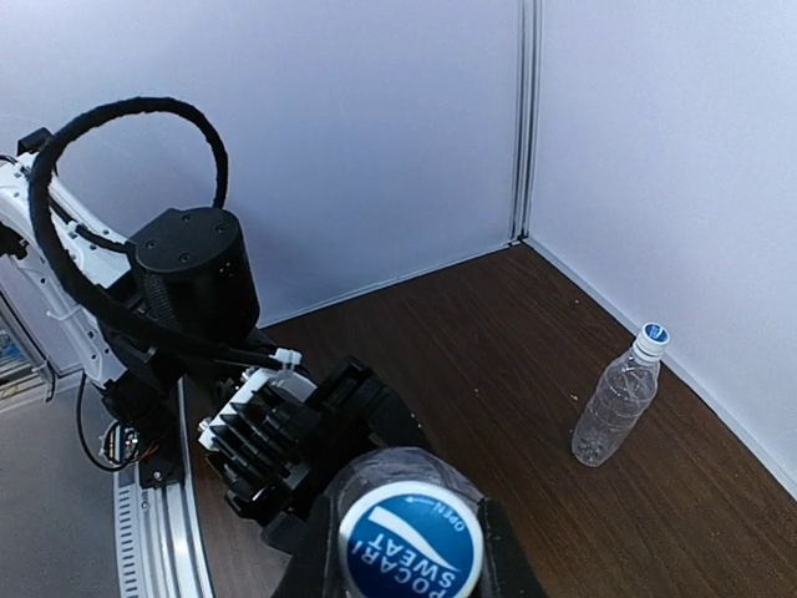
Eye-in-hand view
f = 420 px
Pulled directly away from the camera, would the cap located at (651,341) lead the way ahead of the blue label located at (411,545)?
yes
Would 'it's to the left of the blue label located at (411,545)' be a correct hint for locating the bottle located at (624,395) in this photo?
no
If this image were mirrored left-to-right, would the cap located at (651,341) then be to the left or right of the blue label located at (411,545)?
left
